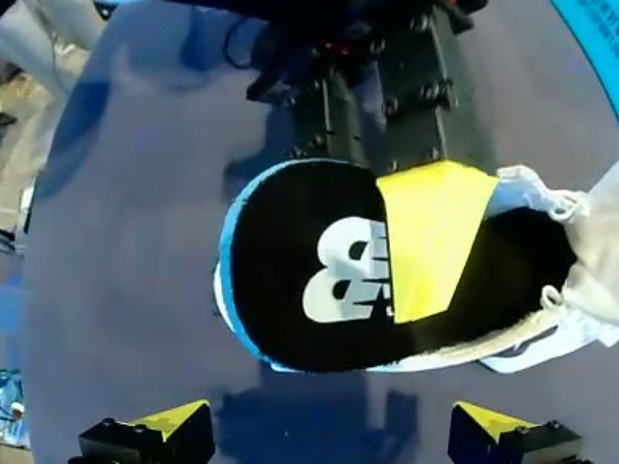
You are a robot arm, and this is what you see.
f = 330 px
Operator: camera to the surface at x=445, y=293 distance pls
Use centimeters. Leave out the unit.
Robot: 8.3
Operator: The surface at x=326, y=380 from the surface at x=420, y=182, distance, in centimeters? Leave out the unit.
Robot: 15.9
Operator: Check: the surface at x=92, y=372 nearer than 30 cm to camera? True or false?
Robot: true
